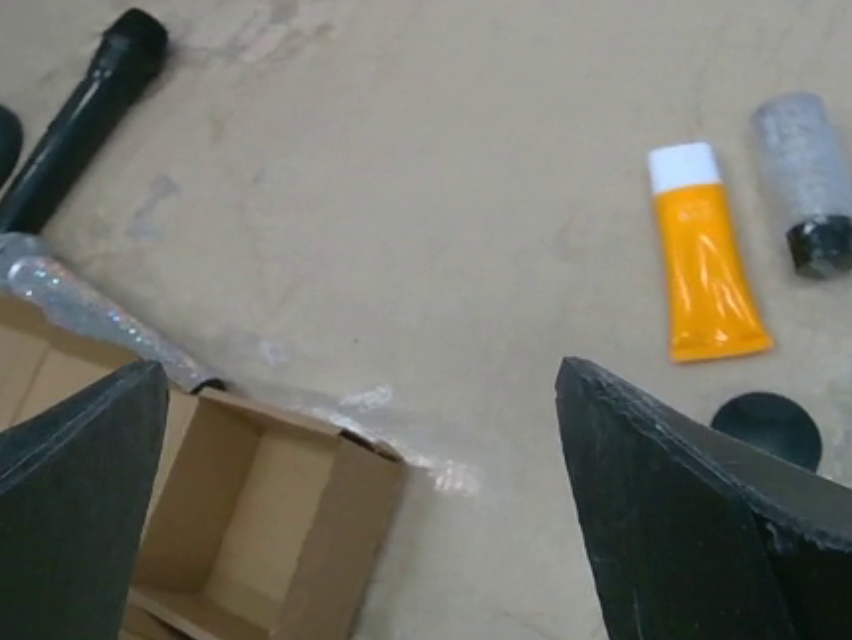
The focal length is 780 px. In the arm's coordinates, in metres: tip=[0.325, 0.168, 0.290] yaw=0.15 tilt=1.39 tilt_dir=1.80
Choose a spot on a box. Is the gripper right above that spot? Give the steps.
Box: pixel (272, 518)
Spot straight below the gripper: (586, 573)
Gap right in the picture ≈ -0.170 m
Gap up in the picture ≈ 0.038 m
Picture right, in the arm's axes = (cos(yaw), sin(yaw)) = (cos(0.15), sin(0.15)) = (0.989, 0.149)
Picture up, in the arm's axes = (-sin(yaw), cos(yaw)) = (-0.149, 0.989)
Move = gap right × picture right + gap up × picture up = -0.170 × (0.989, 0.149) + 0.038 × (-0.149, 0.989) = (-0.174, 0.012) m
Goal = tip + move = (0.325, 0.168) + (-0.174, 0.012) = (0.151, 0.180) m
Length of the move = √((-0.174)² + 0.012²) = 0.174 m
Lined up (within 0.02 m)? 0.174 ≥ 0.02, so no
